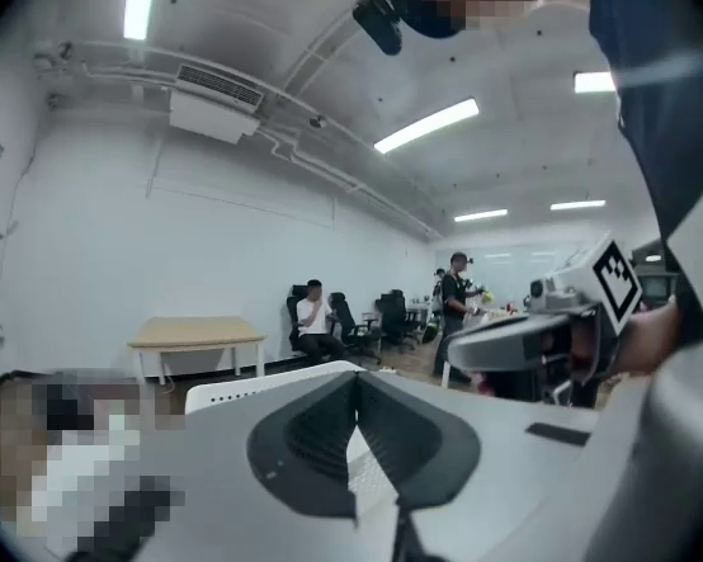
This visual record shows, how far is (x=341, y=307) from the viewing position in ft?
10.150

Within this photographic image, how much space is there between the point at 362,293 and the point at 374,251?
3.038 ft

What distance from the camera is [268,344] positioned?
2.353 meters

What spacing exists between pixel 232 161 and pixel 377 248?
2956 millimetres

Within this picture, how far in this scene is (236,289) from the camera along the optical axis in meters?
2.103

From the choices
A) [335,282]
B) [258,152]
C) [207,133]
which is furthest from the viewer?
[335,282]

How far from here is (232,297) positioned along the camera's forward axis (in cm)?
207.2

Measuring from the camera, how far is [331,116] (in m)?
2.260

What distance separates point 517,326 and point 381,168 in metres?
4.069

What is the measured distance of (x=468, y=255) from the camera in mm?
4785

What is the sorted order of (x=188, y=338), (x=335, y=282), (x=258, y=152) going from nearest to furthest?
1. (x=188, y=338)
2. (x=258, y=152)
3. (x=335, y=282)

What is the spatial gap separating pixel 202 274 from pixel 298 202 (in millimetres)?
1649

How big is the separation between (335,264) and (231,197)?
1.829 metres

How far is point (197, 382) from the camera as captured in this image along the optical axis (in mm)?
1635

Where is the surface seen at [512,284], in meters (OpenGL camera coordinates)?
(3.907, -0.107, -3.884)

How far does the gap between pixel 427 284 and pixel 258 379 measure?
19.097ft

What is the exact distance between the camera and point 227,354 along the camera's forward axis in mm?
1973

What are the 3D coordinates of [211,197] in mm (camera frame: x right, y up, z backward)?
(-1645, 980, -1844)

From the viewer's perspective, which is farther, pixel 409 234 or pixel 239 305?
pixel 409 234

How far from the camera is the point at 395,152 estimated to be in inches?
121.35

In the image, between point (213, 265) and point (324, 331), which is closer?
point (213, 265)

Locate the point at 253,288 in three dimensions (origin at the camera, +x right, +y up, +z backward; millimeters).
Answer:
(-1229, -98, -2243)

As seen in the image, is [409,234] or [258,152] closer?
[258,152]
